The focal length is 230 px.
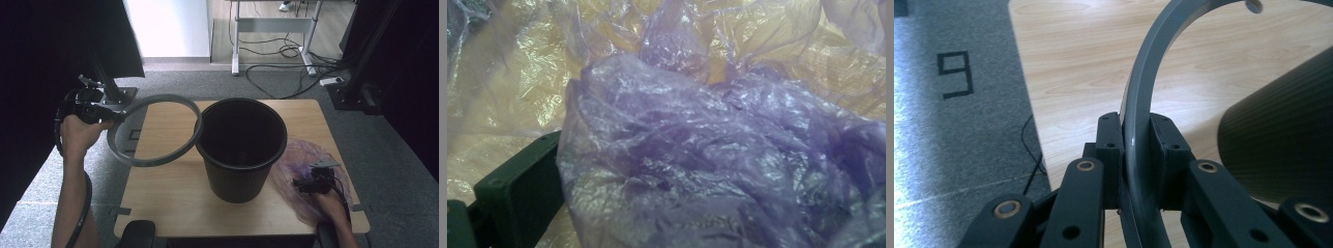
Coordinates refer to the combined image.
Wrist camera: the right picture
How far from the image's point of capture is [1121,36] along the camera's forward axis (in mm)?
436

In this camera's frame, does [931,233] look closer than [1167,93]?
No

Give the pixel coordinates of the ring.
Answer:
(1134, 128)

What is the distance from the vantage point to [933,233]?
79.7cm

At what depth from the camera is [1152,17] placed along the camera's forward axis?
1.520 ft

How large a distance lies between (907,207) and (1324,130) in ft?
3.810

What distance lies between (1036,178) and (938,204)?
35.2cm

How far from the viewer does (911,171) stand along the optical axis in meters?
0.838

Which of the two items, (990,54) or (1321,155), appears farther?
(990,54)

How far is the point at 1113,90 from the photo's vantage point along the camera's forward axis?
0.401m

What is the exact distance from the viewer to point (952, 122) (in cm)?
91.4

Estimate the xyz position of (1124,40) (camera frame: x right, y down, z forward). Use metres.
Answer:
(0.021, -0.161, 0.434)

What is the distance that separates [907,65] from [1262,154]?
1281 millimetres

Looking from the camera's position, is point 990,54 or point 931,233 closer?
point 931,233

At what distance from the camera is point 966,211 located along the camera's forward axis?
0.836 meters

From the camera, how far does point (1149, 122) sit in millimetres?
94

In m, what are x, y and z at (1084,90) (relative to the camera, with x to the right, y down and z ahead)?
(-0.051, -0.058, 0.389)

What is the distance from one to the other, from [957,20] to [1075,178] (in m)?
1.306
